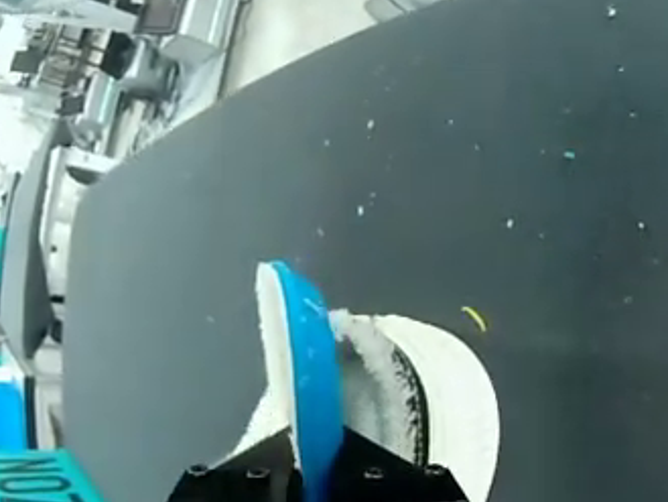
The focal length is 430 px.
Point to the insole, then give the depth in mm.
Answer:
[295,358], 100 mm

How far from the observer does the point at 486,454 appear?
0.434 ft

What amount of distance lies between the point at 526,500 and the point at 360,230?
0.13 metres

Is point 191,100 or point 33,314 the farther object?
point 191,100

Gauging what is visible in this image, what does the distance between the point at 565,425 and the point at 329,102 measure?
7.47 inches

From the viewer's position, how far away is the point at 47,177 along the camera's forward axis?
1029mm

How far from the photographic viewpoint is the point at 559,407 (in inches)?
4.90

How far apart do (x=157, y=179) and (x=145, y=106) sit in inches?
86.69

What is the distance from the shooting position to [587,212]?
5.10 inches

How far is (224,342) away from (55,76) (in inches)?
150.45

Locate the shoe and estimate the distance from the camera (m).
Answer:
(435, 389), 0.124 m

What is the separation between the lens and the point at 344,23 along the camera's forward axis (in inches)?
51.97

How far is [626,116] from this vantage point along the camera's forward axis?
0.12 metres

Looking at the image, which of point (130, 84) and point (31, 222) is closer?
point (31, 222)

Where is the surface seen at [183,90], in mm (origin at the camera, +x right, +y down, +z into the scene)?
(-711, -782, 1878)

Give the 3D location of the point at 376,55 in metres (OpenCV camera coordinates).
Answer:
(0.023, -0.101, 0.207)

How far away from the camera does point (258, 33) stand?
1676mm

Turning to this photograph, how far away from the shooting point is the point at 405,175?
18.4 cm
